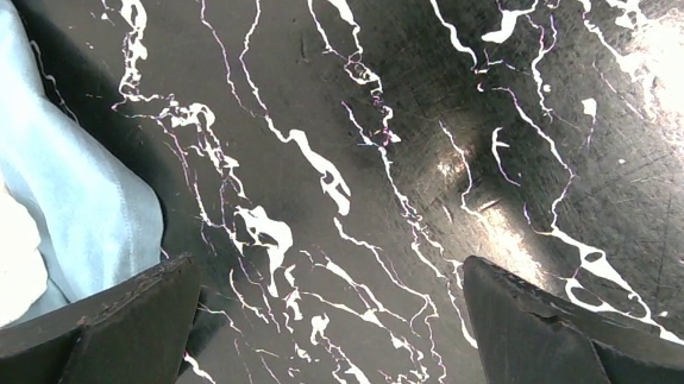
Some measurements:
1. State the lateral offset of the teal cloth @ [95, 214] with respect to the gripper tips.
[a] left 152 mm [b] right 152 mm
[a]
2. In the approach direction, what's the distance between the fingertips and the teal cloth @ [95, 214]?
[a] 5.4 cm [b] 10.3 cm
[b]
